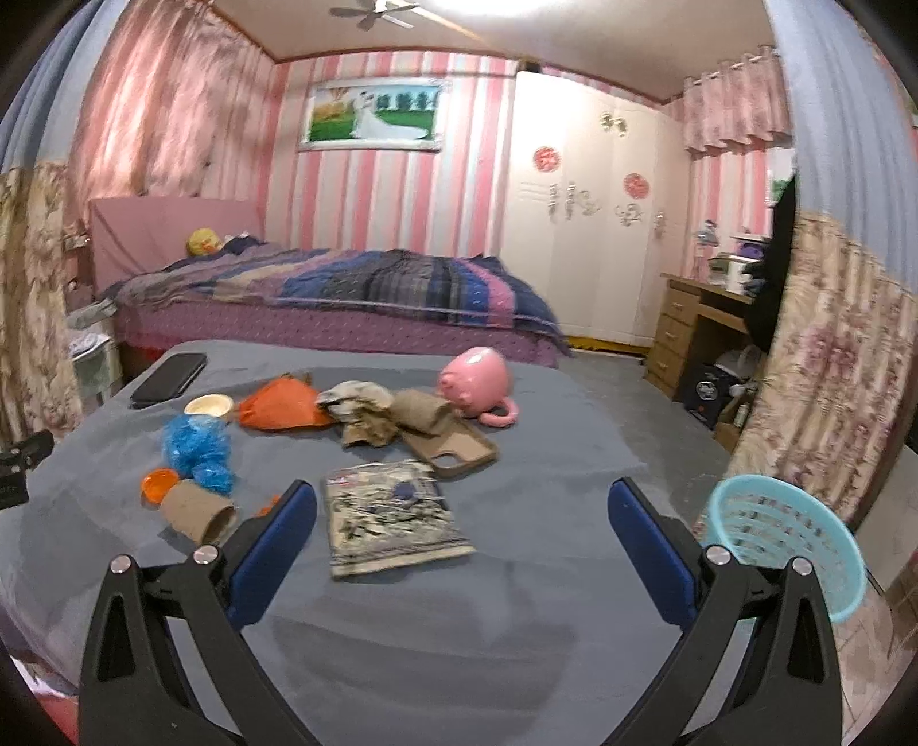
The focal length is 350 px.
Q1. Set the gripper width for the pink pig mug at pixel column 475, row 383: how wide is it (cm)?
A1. 10.4 cm.

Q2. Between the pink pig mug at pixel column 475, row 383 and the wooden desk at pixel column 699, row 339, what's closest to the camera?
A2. The pink pig mug.

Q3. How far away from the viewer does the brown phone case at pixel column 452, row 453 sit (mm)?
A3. 349 mm.

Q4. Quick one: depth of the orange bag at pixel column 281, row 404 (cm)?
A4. 34.9 cm.

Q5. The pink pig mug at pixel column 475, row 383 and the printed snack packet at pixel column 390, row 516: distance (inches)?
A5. 7.9 in.

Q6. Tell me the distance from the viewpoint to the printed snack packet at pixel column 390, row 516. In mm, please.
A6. 240 mm.

